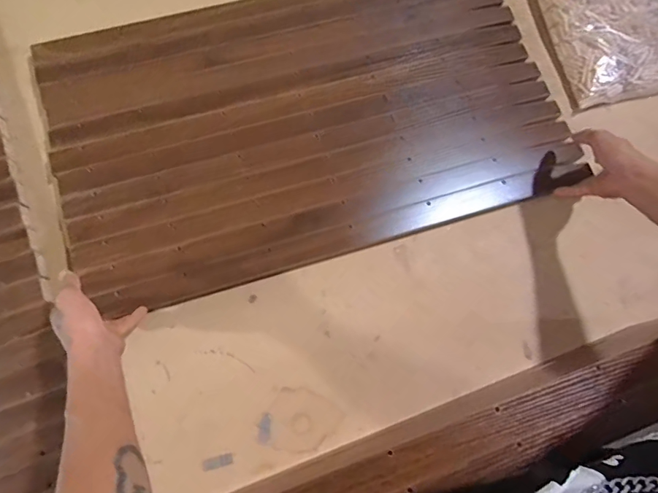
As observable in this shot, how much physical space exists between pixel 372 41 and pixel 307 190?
302mm

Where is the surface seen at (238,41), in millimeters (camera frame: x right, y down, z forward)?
(-153, -343, 702)

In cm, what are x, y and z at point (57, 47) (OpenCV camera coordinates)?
(-44.3, -32.5, 67.0)

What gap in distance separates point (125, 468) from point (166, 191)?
15.45 inches

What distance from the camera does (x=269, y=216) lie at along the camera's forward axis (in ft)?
2.074

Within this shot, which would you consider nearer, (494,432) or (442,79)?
(494,432)

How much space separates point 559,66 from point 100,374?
87.0 cm

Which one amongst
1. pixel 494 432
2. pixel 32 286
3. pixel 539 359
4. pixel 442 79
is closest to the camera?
pixel 494 432

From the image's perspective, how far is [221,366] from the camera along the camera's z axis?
0.602m

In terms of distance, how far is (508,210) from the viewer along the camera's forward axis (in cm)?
68.8

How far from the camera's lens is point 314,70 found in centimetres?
70.6

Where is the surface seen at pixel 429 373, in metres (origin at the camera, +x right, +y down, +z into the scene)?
(0.146, 0.186, 0.623)

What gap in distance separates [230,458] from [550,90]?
2.571ft

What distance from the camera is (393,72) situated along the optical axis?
28.44 inches

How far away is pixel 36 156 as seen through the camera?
26.27 inches

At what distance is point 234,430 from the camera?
58.3 cm

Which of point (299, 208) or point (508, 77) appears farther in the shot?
point (508, 77)

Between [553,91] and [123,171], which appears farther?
[553,91]

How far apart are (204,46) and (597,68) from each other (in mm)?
677

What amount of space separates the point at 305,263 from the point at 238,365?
0.177 metres

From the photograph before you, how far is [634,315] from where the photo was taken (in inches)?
26.49

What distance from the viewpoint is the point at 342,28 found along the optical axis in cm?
72.3

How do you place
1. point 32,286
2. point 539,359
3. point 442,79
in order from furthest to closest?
point 442,79 → point 539,359 → point 32,286
